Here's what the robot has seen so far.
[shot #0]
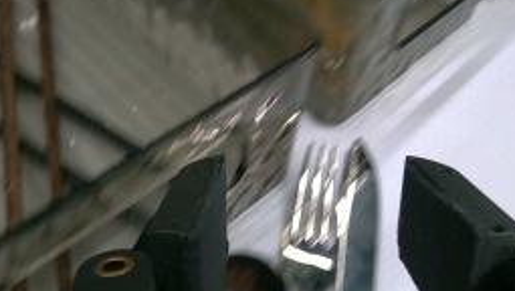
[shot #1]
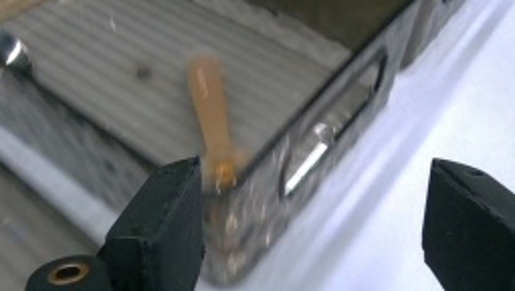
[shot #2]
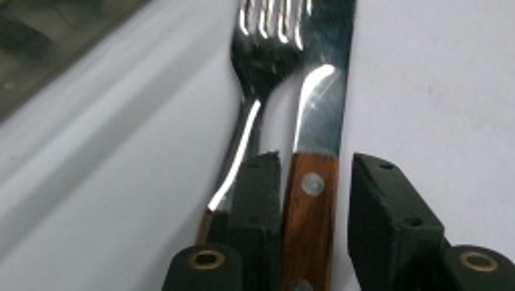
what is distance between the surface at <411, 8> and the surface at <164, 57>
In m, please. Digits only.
0.087
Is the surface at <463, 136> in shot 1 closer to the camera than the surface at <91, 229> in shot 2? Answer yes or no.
No
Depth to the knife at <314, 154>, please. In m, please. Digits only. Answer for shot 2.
0.104
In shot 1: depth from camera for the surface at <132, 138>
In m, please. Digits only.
0.239
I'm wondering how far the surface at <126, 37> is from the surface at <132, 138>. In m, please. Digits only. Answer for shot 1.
0.087
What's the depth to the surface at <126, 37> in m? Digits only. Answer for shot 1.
0.293
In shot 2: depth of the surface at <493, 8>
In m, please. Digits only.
0.154
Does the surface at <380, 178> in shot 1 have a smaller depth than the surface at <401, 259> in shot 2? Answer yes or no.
No
